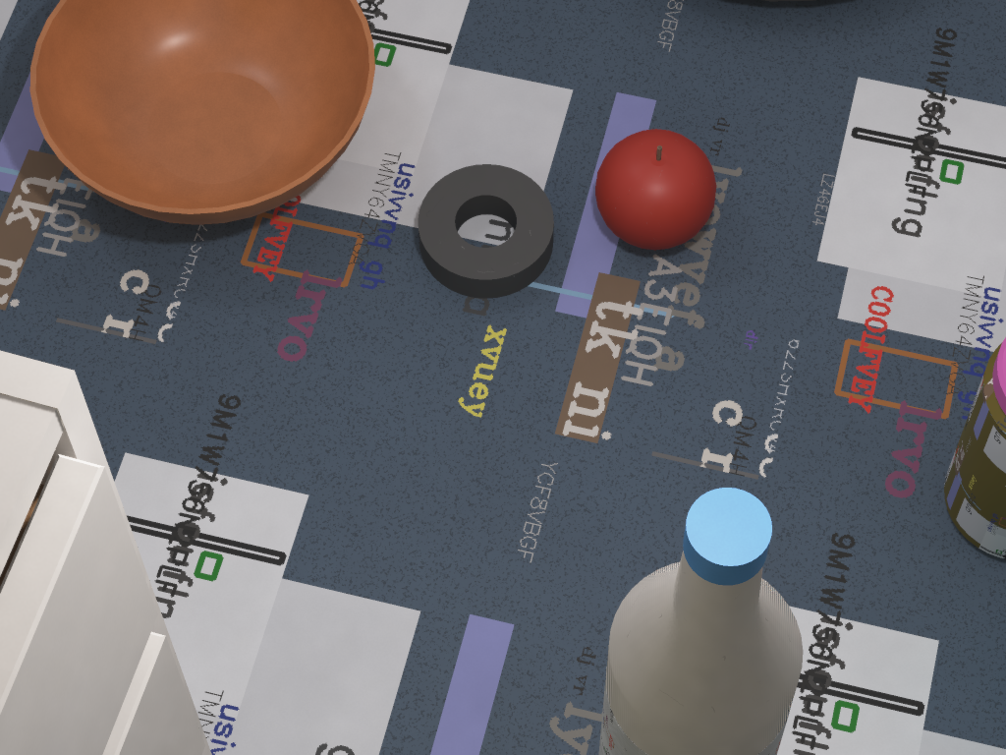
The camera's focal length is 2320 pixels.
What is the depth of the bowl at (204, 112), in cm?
118.5
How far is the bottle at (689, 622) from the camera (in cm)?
89.8
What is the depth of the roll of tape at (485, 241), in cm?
126.4
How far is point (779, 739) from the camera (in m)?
0.947
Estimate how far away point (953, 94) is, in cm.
125.7
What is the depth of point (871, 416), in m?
1.165
